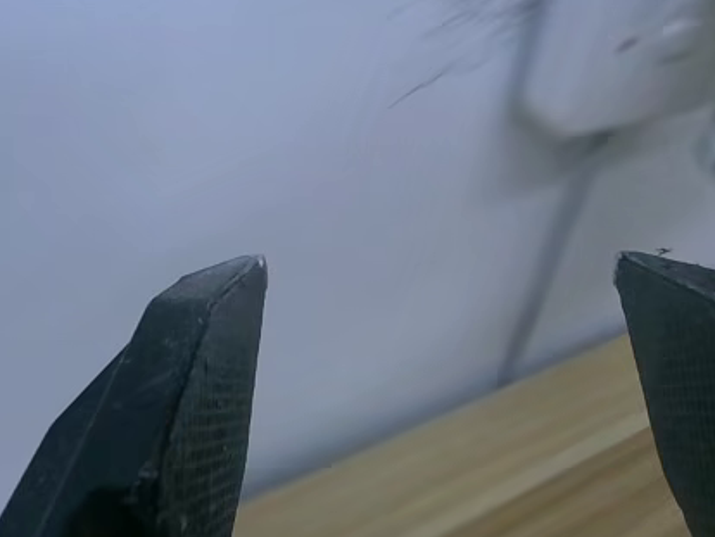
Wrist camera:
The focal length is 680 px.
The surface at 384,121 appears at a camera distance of 22 cm.
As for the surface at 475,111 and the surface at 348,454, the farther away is the surface at 348,454.
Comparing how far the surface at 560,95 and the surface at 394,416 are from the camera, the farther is the surface at 394,416.
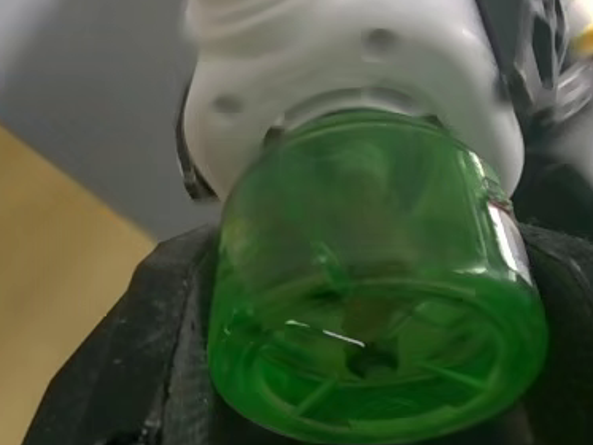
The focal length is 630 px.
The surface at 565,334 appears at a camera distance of 7 cm.
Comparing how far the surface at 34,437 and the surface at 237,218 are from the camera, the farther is the surface at 237,218.
